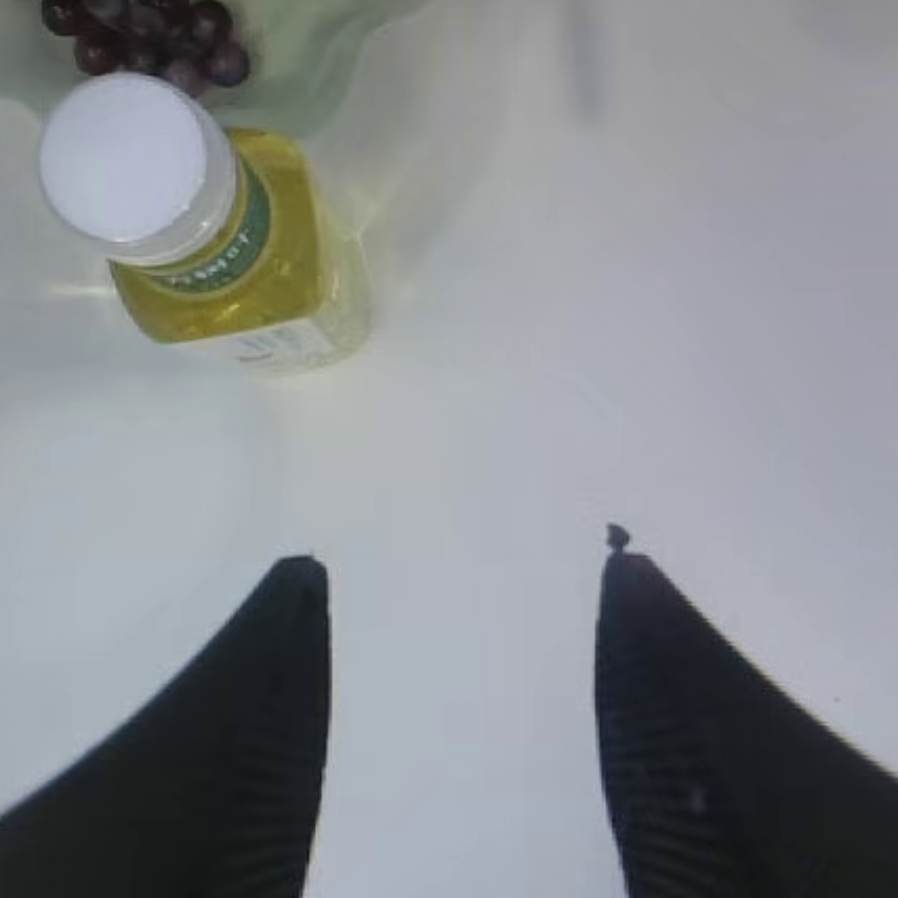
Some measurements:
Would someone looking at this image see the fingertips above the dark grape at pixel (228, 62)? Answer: no
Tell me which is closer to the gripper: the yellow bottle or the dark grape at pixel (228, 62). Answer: yellow bottle
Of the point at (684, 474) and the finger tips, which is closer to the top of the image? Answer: the point at (684, 474)
